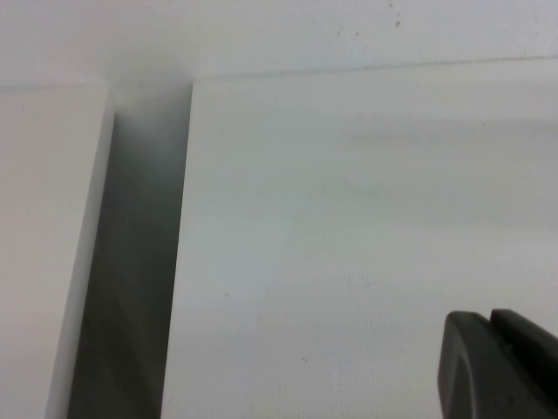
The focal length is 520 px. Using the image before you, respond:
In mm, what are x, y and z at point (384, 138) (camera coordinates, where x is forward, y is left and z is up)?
(430, -86, 60)

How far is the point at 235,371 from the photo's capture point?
0.895ft

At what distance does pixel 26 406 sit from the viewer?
26.0cm

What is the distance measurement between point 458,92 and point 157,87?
28.9cm

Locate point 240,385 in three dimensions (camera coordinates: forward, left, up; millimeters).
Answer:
(267, 20, -88)

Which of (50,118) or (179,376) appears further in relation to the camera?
(50,118)

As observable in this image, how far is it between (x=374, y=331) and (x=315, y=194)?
0.122 m

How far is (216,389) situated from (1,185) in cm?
24.7

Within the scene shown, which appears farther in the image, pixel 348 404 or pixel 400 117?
pixel 400 117

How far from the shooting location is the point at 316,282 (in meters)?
0.316

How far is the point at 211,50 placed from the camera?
0.498m

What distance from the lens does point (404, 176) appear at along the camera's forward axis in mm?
392

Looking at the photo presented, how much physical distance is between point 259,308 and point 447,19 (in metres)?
0.345

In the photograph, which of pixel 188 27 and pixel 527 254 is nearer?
pixel 527 254

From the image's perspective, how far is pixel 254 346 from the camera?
28.4 cm

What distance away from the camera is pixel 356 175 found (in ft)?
1.292

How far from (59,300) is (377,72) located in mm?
358

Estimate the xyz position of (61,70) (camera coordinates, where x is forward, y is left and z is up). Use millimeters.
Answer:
(502, 208, 135)

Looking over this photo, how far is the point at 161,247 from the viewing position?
0.660 meters

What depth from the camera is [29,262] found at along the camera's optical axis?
33.5 cm

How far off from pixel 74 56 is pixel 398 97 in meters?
0.306
